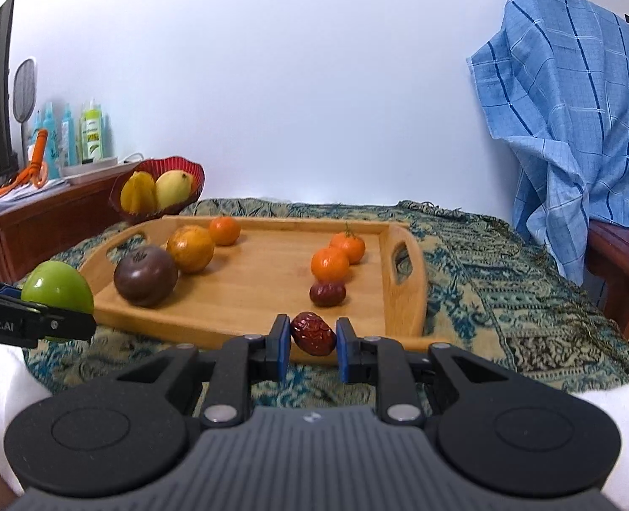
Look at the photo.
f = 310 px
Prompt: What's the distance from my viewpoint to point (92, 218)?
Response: 566 mm

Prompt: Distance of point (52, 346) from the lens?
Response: 213 mm

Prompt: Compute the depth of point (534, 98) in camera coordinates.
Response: 516 mm

